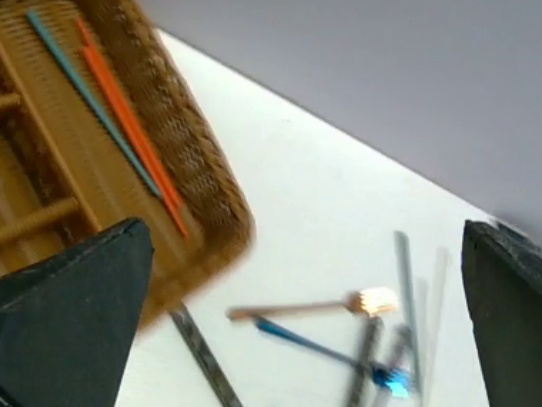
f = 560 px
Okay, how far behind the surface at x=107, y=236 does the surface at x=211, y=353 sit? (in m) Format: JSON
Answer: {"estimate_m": 0.369}
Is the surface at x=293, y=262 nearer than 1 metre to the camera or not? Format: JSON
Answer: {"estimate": true}
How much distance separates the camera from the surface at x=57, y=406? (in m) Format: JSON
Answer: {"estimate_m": 0.106}
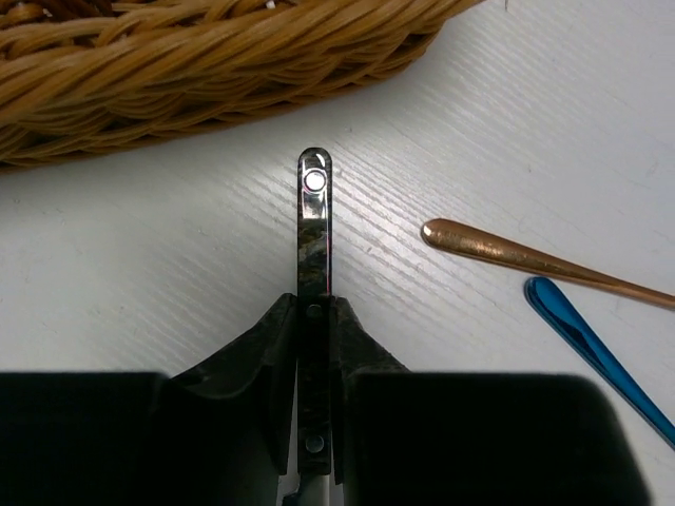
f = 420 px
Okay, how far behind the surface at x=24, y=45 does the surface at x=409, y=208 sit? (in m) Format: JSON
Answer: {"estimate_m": 0.065}
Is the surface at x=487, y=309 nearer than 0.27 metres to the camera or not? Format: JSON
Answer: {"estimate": true}
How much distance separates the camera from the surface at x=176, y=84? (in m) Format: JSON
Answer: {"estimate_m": 0.103}
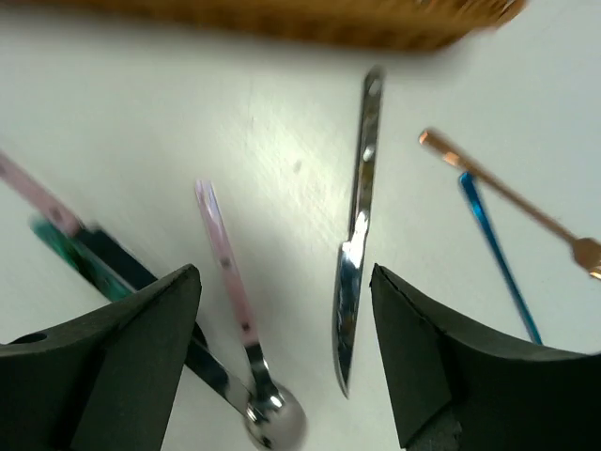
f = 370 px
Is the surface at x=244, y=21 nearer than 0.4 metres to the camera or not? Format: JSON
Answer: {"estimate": true}
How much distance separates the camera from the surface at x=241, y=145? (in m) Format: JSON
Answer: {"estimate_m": 0.248}
